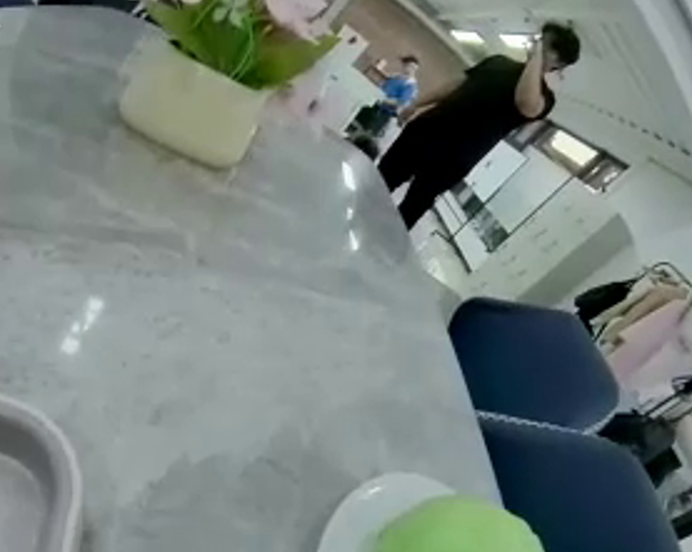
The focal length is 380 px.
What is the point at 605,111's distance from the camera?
13.339 feet

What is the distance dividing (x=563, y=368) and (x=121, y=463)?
61.8 cm

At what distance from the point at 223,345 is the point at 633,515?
0.35 metres

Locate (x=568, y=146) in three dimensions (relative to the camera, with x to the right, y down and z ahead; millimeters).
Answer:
(2765, -1845, 4566)

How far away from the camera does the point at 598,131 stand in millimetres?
4251

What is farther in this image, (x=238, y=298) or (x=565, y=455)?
(x=565, y=455)

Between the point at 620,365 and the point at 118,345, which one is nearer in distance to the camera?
the point at 118,345

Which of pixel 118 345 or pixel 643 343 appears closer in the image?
pixel 118 345

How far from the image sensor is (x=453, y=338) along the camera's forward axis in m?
0.75

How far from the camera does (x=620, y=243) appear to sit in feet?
10.42

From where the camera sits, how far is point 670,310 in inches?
86.11

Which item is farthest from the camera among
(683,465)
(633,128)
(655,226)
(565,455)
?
(633,128)

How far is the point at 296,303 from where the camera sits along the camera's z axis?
0.28 metres

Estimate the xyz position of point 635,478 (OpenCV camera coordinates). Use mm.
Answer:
(256, 162, 238)

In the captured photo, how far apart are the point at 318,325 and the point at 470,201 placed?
5.36m

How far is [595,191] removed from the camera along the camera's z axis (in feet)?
12.72

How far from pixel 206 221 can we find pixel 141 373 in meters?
0.15

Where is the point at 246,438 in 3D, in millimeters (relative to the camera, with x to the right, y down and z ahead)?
(-49, 74, 166)

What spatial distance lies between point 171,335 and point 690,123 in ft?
12.05

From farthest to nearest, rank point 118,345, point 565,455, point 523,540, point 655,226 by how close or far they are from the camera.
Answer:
point 655,226 > point 565,455 > point 118,345 > point 523,540

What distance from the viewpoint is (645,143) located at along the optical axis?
11.859ft

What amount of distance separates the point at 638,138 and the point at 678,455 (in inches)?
139.69

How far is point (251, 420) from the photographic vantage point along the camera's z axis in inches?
6.91
